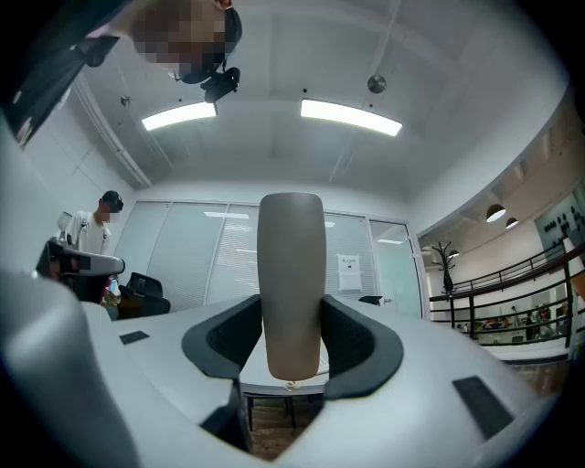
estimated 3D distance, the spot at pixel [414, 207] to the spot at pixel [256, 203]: 2.79 metres
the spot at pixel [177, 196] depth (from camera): 1.95 metres
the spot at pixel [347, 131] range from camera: 1.92 metres
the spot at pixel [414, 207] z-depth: 2.06 metres
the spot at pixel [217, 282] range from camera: 1.49 metres
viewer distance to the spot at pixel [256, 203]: 1.97 metres
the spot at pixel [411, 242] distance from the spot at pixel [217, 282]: 3.04 metres
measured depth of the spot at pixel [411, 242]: 1.96 metres
